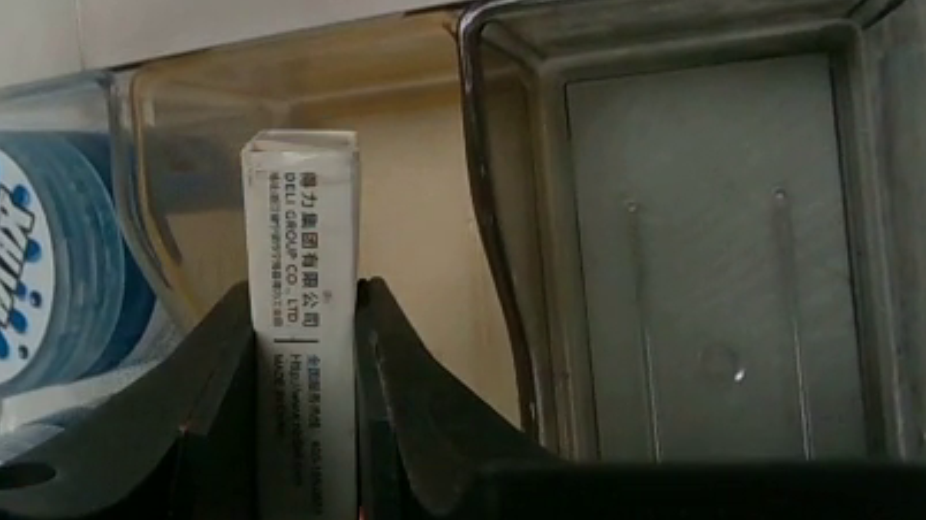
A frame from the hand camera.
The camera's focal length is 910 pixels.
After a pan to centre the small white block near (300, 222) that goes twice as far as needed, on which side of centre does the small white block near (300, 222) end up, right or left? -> Right
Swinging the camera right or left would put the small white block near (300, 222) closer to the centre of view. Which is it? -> Left
